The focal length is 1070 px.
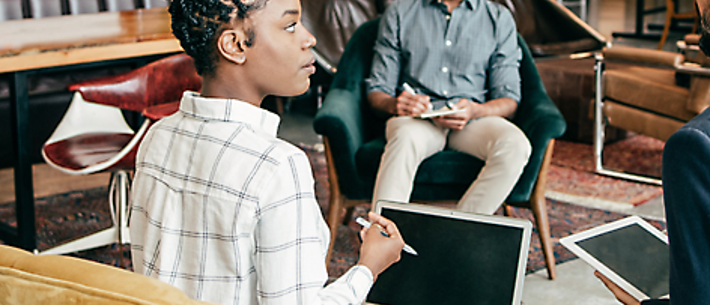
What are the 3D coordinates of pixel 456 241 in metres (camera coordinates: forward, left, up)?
(2.08, -0.20, -0.17)

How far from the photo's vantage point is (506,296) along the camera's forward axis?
6.70 feet

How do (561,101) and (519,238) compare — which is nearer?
(519,238)

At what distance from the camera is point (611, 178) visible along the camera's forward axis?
4.80 m

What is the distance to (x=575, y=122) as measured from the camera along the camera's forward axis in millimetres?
5444

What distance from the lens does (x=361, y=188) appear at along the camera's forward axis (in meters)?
3.54

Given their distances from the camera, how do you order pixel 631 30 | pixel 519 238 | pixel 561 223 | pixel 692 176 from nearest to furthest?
pixel 692 176
pixel 519 238
pixel 561 223
pixel 631 30

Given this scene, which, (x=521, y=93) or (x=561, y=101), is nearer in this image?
(x=521, y=93)

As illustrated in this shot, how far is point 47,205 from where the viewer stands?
14.3ft

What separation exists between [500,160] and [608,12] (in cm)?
808

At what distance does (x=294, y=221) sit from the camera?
143 centimetres

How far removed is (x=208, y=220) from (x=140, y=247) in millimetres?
172

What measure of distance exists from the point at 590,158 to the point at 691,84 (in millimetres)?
791

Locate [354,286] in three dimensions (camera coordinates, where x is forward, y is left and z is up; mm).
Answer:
(1548, 1, -192)

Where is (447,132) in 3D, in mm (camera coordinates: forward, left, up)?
(3540, -308, 65)

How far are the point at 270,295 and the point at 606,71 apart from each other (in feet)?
12.6

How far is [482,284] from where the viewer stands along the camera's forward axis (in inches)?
81.1

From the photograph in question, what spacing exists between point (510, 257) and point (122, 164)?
1.62 meters

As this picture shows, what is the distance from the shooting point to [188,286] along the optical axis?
1.48m

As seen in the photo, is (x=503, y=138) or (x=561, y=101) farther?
(x=561, y=101)

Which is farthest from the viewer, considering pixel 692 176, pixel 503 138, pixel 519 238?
pixel 503 138

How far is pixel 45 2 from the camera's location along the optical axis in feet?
16.3

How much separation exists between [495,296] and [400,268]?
0.21 meters
